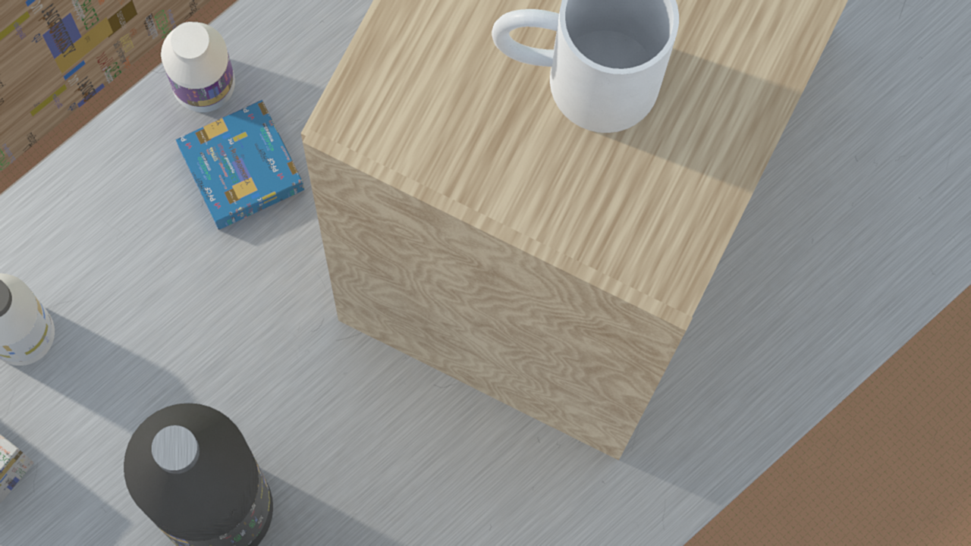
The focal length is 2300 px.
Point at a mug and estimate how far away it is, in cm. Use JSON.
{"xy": [604, 45], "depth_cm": 137.9}
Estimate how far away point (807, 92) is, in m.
1.92
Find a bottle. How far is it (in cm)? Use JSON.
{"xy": [198, 478], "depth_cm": 155.3}
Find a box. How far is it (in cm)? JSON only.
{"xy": [240, 164], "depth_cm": 186.3}
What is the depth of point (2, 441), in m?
1.76
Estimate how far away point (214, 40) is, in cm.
182.4
